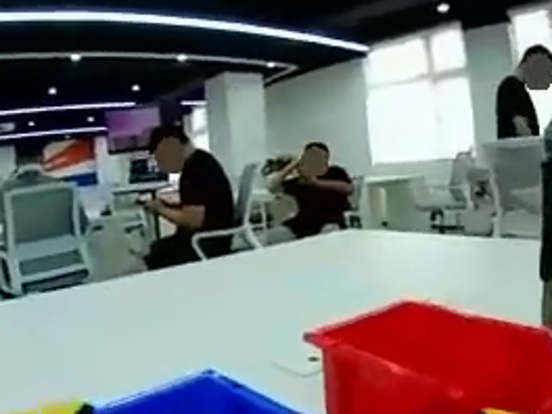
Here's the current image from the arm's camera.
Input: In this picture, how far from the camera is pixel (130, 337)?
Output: ~0.55 m.
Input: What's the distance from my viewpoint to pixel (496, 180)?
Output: ~1.64 m.
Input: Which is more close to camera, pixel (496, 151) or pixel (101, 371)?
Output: Pixel (101, 371).
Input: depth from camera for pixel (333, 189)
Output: ~3.47 m.
